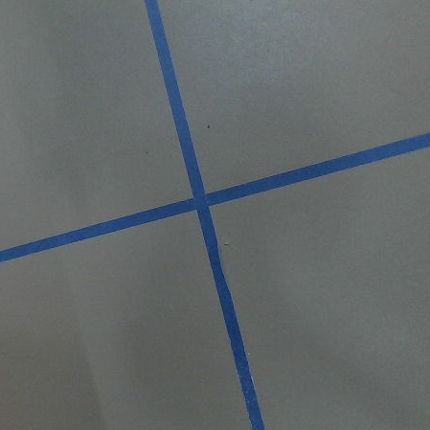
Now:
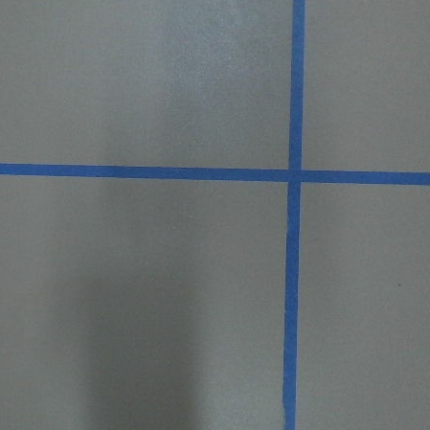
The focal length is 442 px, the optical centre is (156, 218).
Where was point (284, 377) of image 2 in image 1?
out of view
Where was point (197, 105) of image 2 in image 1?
out of view
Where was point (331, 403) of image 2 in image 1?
out of view
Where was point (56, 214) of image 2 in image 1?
out of view
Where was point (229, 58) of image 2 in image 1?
out of view
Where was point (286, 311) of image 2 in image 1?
out of view
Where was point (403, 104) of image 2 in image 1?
out of view
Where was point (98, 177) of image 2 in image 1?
out of view
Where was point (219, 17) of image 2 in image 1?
out of view
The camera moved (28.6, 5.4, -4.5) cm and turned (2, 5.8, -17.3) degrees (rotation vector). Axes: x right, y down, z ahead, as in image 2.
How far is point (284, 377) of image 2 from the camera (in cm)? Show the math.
Match in image 1: out of view, so can't triangulate
Estimated depth ≈ 34.7 cm
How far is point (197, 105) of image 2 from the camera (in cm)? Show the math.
Match in image 1: out of view, so can't triangulate
Estimated depth ≈ 37.4 cm
